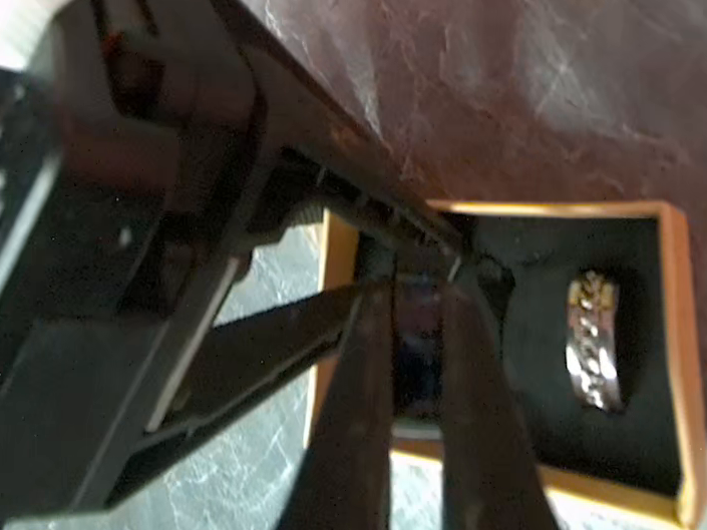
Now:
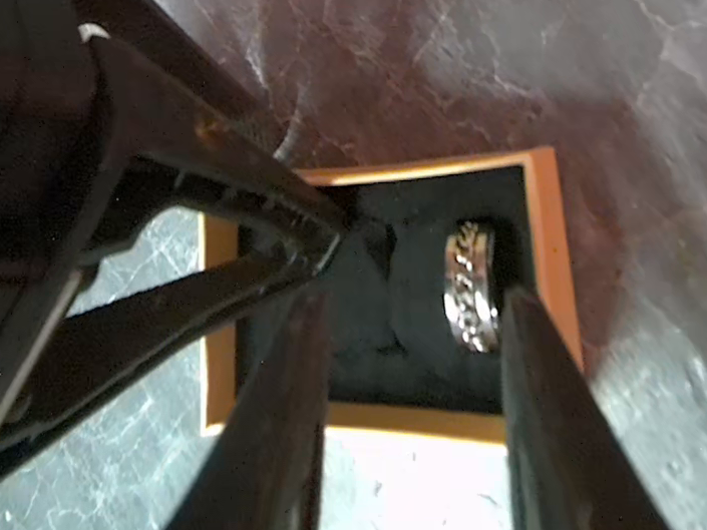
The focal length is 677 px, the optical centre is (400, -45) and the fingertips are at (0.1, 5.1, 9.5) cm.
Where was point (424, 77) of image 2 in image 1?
[548, 129]
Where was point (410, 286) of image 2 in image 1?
[527, 330]
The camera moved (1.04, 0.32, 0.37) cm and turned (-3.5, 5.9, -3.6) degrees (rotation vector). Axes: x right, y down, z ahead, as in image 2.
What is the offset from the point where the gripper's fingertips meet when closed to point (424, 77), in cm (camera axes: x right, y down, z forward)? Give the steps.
Match in image 1: (548, 129)
Lens distortion: small
Without the rotation = (548, 129) rotated by (3.5, -5.9, 3.6) degrees = (465, 90)
Shift in x = 465 - 424 = 41 px
Pixels from centre = 465 - 400 = 65 px
Depth = (focal length * move right - pixels from centre * move ahead) / shift = (677 * 1.04 - 65 * 0.37) / 41 = (704.08 - 24.05) / 41 = 680.03 / 41 = 16.6 cm
Right of the camera ~ 0.6 cm
Down from the camera ~ 2.8 cm
Offset = (right, down, depth) - fingertips = (0.6, 2.8, 16.6) - (0.1, 5.1, 9.5) = (0.5, -2.3, 7.1) cm
Between the fingers? no
